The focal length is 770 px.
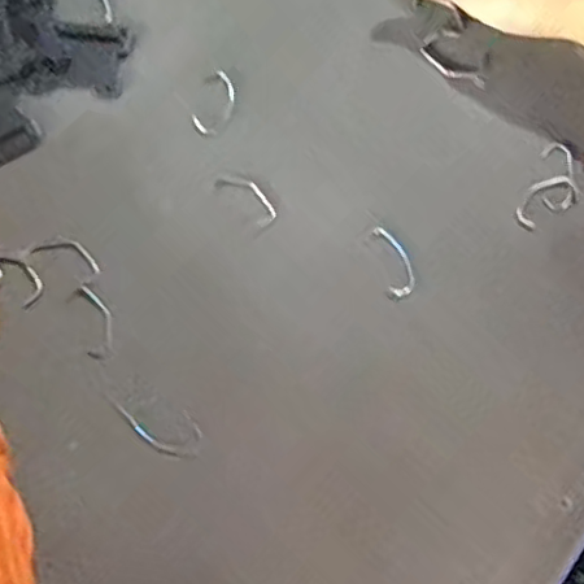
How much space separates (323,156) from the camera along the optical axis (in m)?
0.400

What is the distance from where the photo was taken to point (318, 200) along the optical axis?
39.0 centimetres

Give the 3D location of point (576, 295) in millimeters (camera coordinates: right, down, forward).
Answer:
(141, 1, 362)

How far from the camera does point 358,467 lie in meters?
0.347

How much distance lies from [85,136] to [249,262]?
116 mm

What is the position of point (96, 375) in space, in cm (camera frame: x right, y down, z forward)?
(-8.8, 3.8, 37.4)

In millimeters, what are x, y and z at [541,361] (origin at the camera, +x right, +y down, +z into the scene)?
(120, 33, 355)

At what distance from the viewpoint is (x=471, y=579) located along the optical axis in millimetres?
328

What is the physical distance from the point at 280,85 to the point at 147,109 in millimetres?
72

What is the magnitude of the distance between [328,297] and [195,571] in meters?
0.134

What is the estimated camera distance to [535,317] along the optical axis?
36.1 cm

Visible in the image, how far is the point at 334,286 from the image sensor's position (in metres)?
0.372

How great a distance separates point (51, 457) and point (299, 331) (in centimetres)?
12.3

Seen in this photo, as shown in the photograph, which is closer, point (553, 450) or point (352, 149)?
point (553, 450)

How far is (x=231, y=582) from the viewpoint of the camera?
1.109 feet

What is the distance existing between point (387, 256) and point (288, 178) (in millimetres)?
66

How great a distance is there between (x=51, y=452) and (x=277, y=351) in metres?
0.109

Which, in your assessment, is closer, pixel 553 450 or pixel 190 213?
pixel 553 450

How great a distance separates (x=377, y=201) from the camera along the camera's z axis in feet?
1.270

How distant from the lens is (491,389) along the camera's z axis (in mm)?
354
